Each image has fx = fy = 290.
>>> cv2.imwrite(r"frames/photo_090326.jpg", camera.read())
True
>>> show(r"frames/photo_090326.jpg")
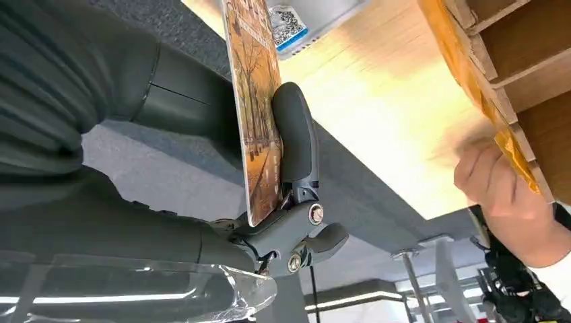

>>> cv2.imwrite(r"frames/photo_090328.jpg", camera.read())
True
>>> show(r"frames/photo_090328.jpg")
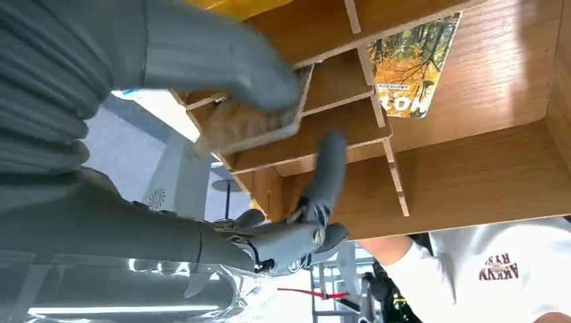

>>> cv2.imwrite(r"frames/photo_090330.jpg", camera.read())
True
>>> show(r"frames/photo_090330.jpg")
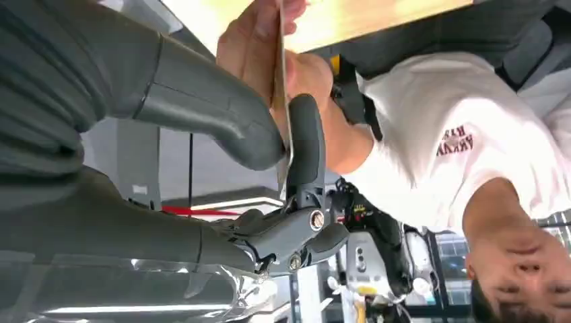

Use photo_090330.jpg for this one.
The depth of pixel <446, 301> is 483.7 cm.
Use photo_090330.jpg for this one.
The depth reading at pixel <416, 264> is 149.7 cm.
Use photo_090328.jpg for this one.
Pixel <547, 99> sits 18.2 cm from the camera.
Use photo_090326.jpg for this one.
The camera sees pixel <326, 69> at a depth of 23.1 cm.
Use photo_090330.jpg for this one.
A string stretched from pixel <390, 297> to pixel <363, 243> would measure 31.0 cm.
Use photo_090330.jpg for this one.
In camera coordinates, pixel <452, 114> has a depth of 66.5 cm.
